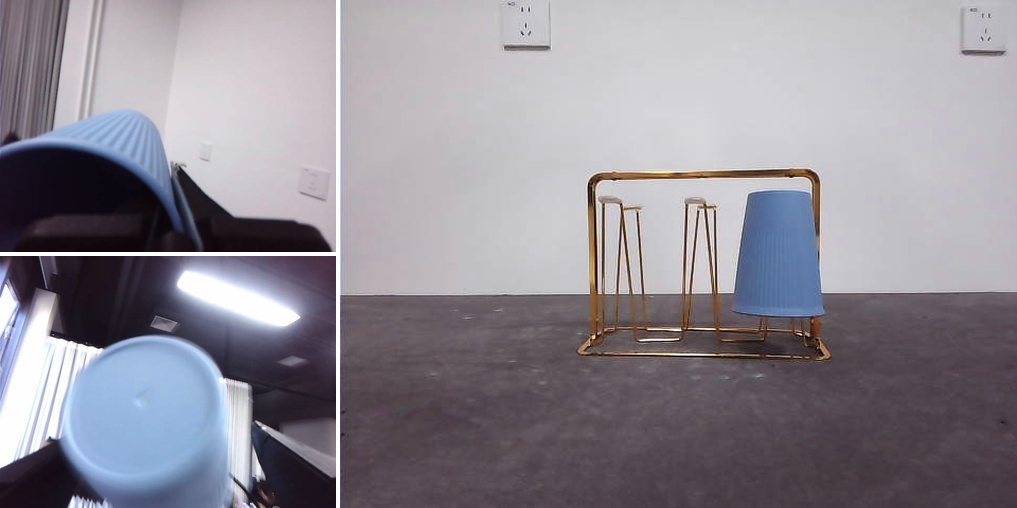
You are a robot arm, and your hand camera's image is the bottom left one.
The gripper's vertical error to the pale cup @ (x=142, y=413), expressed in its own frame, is 31 mm up.
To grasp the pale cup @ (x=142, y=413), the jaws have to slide left.
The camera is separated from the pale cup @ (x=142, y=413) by 86 mm.
